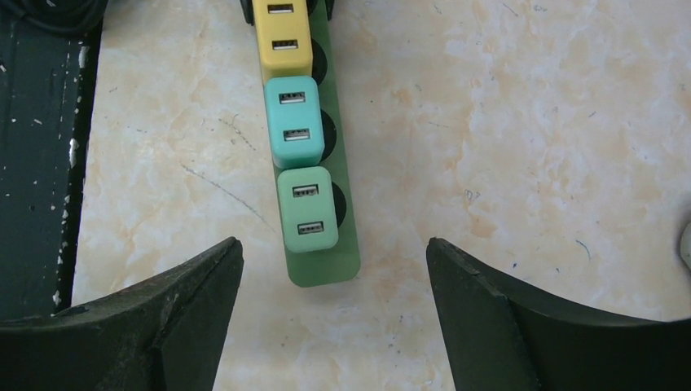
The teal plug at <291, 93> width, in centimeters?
2.5

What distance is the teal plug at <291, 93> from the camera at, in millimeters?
170

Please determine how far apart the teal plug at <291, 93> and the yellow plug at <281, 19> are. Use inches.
1.4

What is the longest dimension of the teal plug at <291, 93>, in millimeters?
44

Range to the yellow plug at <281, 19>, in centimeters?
16.9

